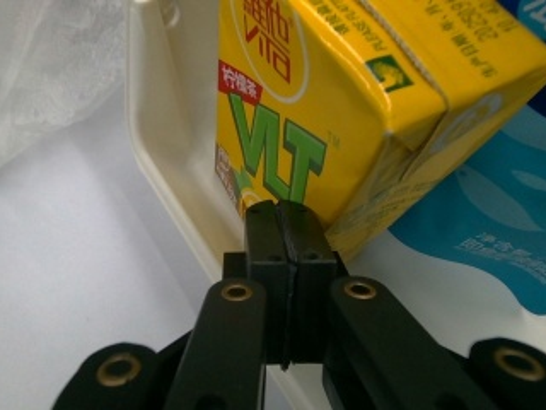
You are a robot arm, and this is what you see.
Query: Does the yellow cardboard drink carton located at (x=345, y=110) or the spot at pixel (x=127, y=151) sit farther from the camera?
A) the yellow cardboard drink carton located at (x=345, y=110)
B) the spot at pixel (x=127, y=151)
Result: B
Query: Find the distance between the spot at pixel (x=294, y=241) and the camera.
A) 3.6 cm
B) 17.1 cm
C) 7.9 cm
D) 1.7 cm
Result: C
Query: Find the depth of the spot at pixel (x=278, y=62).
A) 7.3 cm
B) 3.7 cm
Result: A
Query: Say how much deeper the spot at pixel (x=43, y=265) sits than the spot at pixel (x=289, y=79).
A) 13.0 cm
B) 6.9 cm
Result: B
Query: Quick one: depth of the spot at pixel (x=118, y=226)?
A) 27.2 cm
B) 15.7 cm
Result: B
